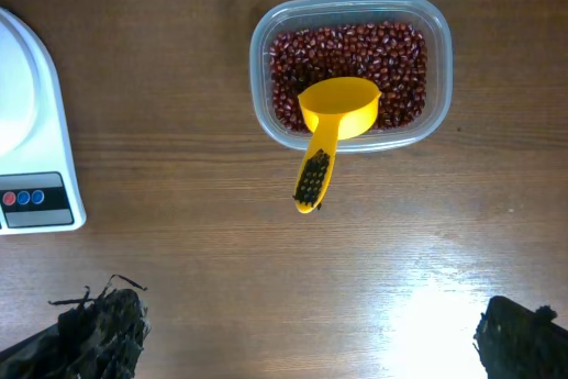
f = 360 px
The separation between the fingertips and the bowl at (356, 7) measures 25.2 centimetres.
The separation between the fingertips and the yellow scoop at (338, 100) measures 21.2 centimetres.
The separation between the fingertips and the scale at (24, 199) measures 38.5 centimetres.
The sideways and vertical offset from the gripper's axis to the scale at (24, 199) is 29.0 centimetres to the left and 9.1 centimetres down.
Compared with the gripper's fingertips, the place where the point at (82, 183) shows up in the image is higher.
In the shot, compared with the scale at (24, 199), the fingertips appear lower.
